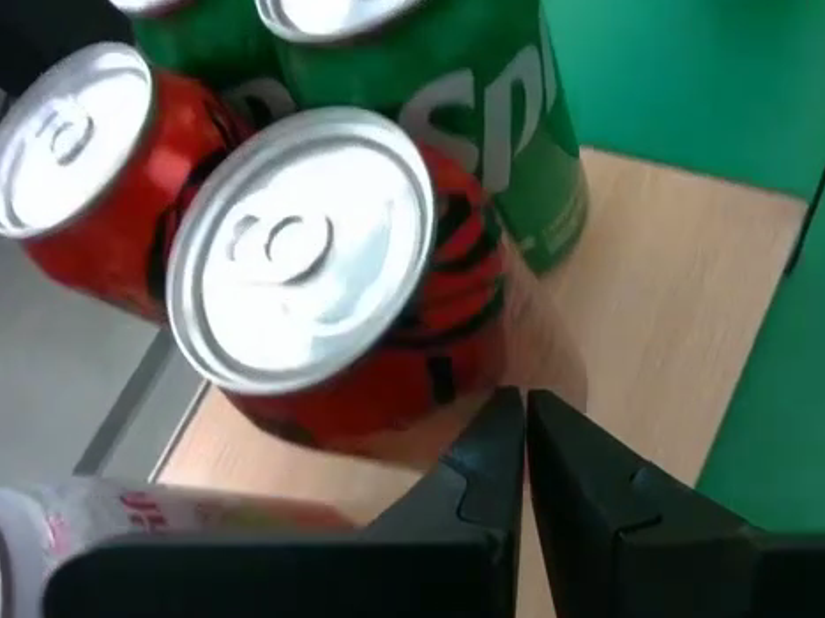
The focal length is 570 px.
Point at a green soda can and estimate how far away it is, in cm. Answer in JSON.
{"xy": [202, 34], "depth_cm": 15.0}
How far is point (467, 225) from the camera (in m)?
0.096
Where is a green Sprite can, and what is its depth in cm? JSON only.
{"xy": [433, 57], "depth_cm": 12.0}
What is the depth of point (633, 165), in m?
0.219
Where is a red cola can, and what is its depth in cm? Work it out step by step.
Pixel: (115, 136)
Endpoints: (56, 279), (150, 68)
Size in pixels = √((150 - 56)² + (279 - 68)²) = 231 px
Physical size ≈ 5.6 cm
Depth = focal length · physical size / size in pixels = 570 · 5.6 / 231 = 13.8 cm
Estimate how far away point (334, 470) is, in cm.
21.6
